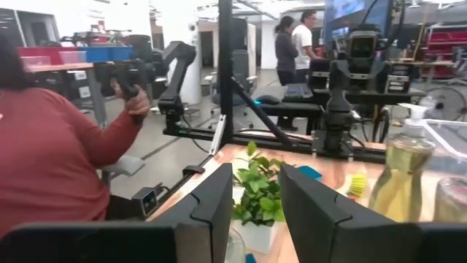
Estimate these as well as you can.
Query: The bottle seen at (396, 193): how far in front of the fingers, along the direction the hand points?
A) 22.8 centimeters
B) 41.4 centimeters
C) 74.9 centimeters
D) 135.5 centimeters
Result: A
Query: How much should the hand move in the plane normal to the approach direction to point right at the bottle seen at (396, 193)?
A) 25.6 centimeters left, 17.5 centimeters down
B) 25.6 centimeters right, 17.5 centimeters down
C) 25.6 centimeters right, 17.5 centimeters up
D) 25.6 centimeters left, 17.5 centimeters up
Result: B
